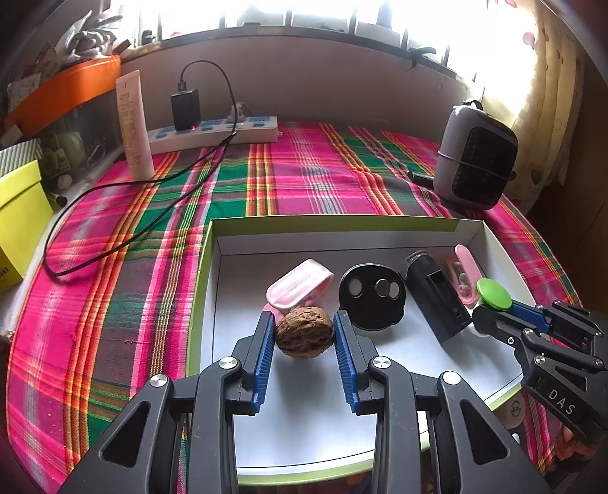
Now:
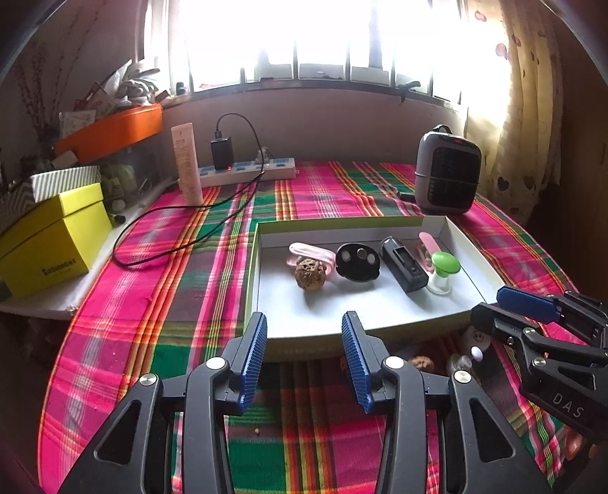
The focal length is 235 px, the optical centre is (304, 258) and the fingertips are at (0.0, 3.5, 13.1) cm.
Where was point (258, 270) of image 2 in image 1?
[213, 298]
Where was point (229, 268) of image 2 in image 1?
[171, 292]
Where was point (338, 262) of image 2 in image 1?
[343, 297]
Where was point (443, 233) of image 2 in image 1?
[475, 243]
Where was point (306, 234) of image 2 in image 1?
[290, 237]
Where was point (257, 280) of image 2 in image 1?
[212, 316]
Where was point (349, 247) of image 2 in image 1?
[361, 273]
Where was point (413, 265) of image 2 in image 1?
[453, 305]
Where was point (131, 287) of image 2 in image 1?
[57, 312]
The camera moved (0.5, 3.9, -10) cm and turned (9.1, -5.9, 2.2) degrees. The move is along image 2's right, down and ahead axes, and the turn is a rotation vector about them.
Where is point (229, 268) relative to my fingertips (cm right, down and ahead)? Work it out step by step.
Match in image 1: (171, 292)
Lens distortion: large, but it mostly cancels out here
With the camera's turn undone = (171, 292) rotated by (-9.1, 5.9, -2.2) degrees = (199, 333)
Shift in y = 333 − 268 = 65 px
Pixels from centre = 333 − 258 = 75 px
Depth = (focal length × move down − pixels from centre × move ahead) ÷ shift = (235 × 3.9 − 75 × (-10)) ÷ 65 = (916.5 − (-750)) ÷ 65 = 1666.5 ÷ 65 = 25.6 cm
Right of the camera ≈ -8.5 cm
Down from the camera ≈ 1.2 cm
Offset = (right, down, depth) − fingertips = (-8.5, 1.2, 25.6) − (0.0, 3.5, 13.1) = (-8.5, -2.3, 12.5) cm
Between the fingers? no
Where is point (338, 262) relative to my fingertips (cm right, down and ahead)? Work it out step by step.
Match in image 1: (343, 297)
Lens distortion: small
With the camera's turn undone = (343, 297) rotated by (-9.1, 5.9, -2.2) degrees = (373, 336)
Shift in y = 336 − 262 = 74 px
Pixels from centre = 336 − 258 = 78 px
Depth = (focal length × move down − pixels from centre × move ahead) ÷ shift = (235 × 3.9 − 78 × (-10)) ÷ 74 = (916.5 − (-780)) ÷ 74 = 1696.5 ÷ 74 = 22.9 cm
Right of the camera = (x − centre x) × depth ÷ focal length = (338 − 304) × 22.9 ÷ 235 = 3.3 cm
Down from the camera = (y − centre y) × depth ÷ focal length = (262 − 258) × 22.9 ÷ 235 = 0.4 cm
Offset = (right, down, depth) − fingertips = (3.3, 0.4, 22.9) − (0.0, 3.5, 13.1) = (3.3, -3.1, 9.8) cm
Between the fingers? no
